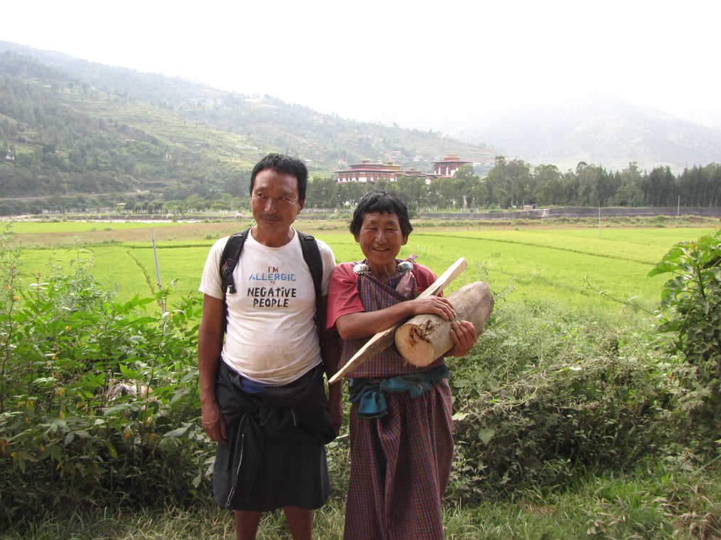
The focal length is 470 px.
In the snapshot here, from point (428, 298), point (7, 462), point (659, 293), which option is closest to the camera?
point (428, 298)

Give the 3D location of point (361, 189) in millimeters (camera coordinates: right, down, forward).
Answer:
(43, -5521, 31992)

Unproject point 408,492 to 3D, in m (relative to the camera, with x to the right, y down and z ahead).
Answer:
(0.18, 0.85, 1.78)

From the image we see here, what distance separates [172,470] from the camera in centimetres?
235

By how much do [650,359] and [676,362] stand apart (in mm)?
153

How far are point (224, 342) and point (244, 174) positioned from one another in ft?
141

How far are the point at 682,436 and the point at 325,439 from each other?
89.7 inches

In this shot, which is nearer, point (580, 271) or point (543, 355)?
point (543, 355)

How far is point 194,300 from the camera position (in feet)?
8.94

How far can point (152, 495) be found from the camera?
2.35m

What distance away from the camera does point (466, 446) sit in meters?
2.68

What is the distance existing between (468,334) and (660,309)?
2092 mm

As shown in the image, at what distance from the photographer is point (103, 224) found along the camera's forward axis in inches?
995

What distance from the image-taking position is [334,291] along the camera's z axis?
1.79 meters

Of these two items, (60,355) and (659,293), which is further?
(659,293)

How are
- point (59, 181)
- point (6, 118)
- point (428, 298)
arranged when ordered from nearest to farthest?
point (428, 298), point (59, 181), point (6, 118)

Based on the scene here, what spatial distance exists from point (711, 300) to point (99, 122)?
79.2 m

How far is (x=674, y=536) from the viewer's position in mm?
2109

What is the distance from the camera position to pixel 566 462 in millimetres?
2672

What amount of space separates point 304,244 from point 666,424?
256cm

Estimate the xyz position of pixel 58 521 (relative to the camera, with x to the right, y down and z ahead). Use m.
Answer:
(-1.35, 1.12, 2.09)

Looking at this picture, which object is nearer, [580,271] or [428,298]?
[428,298]

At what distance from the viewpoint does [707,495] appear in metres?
2.35
